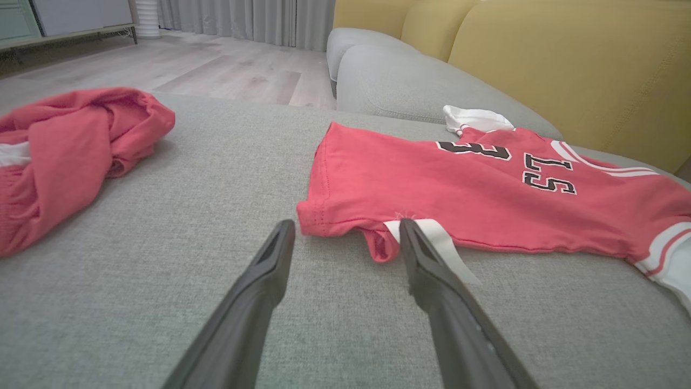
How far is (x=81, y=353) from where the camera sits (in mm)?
113

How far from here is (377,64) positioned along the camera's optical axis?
0.900 metres

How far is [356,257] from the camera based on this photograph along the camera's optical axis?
0.559 feet

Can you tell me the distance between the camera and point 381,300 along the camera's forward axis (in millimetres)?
152

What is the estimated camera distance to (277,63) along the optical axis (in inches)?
91.40

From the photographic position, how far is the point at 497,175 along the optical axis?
0.226 m

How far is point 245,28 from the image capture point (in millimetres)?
3037

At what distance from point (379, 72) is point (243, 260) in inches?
31.73

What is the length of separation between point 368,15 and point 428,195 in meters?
2.788

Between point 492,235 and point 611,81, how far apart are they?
75.7 centimetres

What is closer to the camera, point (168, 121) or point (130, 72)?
point (168, 121)

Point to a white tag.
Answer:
(440, 243)

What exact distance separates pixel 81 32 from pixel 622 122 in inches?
109.04

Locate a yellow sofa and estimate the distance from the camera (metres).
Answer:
(567,64), 0.735 metres

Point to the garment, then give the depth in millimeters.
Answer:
(459,183), 228 millimeters

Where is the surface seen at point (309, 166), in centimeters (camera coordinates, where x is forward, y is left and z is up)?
(24.1, 3.4, 3.7)

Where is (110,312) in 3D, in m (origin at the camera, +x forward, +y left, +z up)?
(0.127, 0.118, -0.052)

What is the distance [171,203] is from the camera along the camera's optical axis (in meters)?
0.182

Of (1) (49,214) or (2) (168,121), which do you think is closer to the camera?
(1) (49,214)

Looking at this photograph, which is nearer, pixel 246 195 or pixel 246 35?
pixel 246 195
